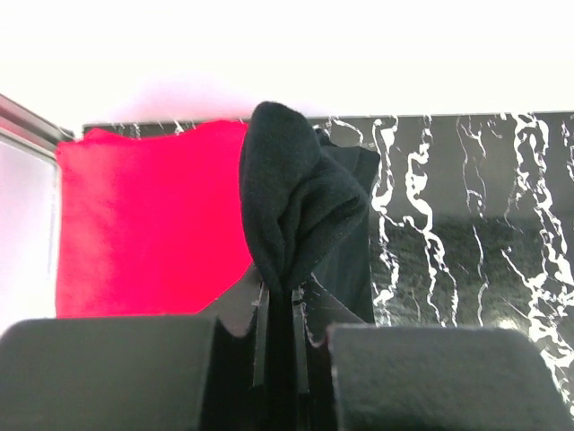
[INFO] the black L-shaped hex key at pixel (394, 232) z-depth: Can't see any black L-shaped hex key.
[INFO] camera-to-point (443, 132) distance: 39.3 cm.
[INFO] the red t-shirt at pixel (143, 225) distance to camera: 35.7 cm.
